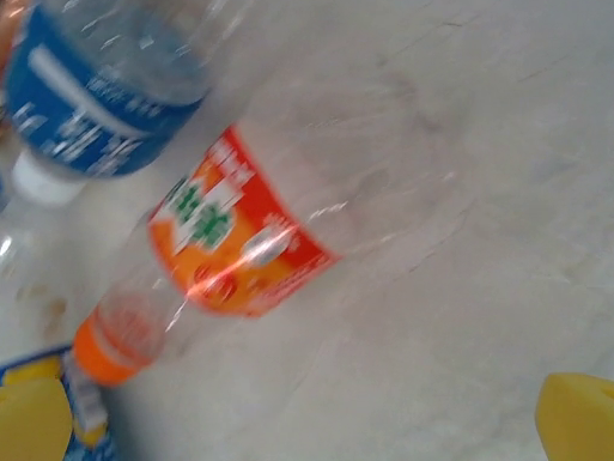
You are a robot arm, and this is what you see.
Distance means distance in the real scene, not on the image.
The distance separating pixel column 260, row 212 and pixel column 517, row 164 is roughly 90 millimetres.
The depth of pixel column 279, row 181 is 129 millimetres.
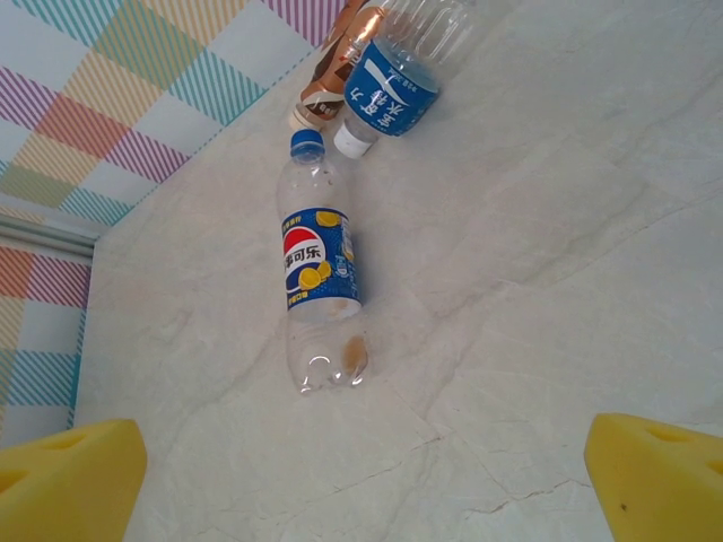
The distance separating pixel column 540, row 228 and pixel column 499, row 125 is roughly 88 millimetres.
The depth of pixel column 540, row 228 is 286 millimetres.
